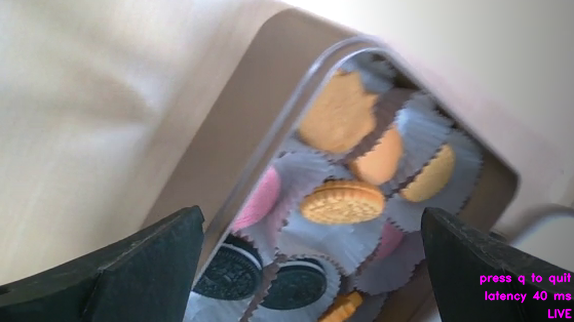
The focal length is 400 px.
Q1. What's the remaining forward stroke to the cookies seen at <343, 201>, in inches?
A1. 1.7 inches.

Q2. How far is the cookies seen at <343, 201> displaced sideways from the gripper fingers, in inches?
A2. Right: 0.6 inches.

